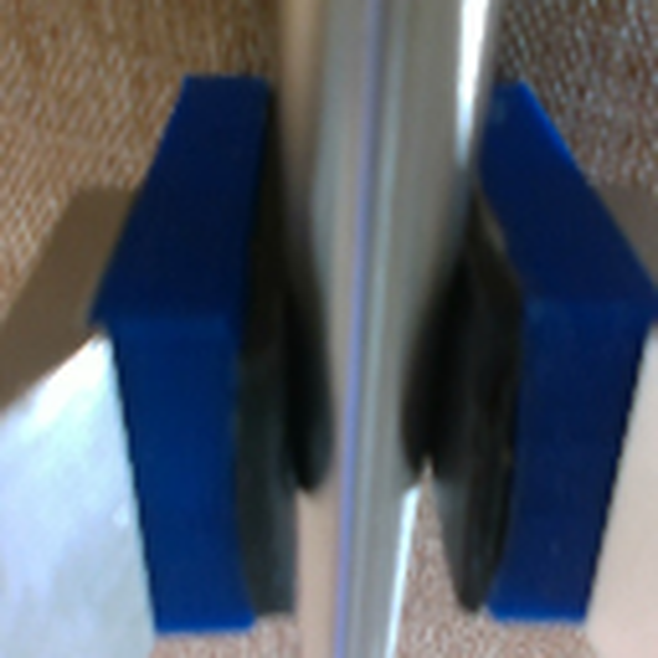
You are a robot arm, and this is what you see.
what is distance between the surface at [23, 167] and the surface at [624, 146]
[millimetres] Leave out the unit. 140
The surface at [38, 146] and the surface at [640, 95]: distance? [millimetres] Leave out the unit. 137
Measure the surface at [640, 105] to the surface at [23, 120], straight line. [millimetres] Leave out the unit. 139
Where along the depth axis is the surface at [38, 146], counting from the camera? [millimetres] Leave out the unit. 153
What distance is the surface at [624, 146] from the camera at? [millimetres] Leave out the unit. 141
